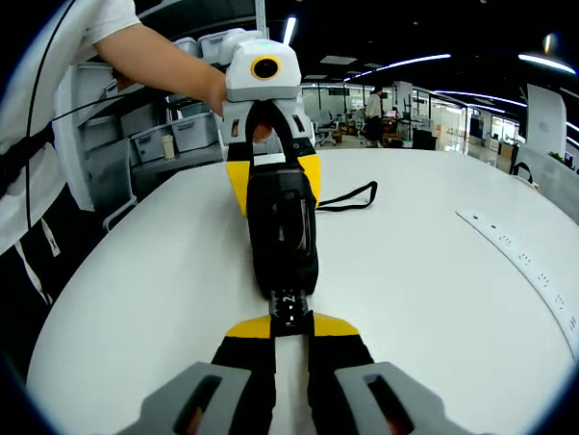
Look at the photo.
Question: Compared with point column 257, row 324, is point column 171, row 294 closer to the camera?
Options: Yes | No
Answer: No

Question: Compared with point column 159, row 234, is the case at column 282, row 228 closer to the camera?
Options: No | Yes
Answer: Yes

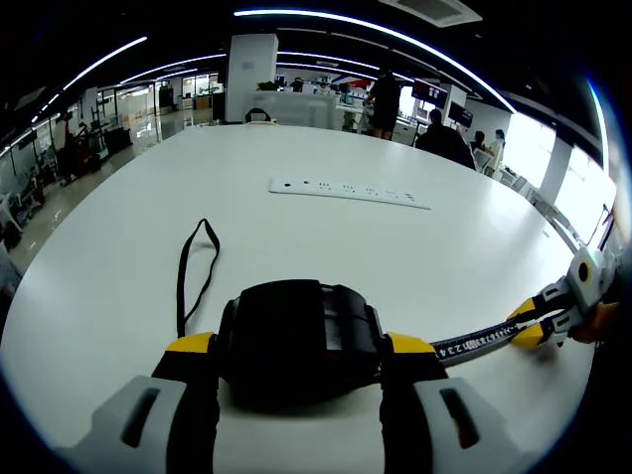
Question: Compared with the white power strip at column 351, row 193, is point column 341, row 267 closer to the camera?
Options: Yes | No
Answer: Yes

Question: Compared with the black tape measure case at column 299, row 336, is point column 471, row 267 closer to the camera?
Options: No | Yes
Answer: No

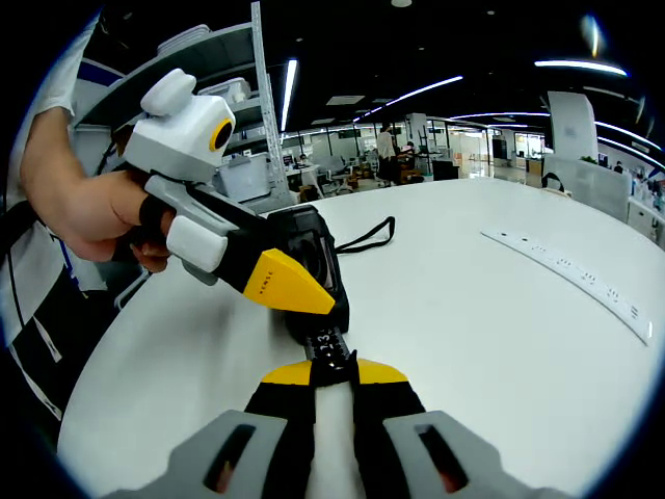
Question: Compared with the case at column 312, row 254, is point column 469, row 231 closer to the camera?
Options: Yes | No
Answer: No

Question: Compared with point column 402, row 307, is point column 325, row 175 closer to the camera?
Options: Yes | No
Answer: No

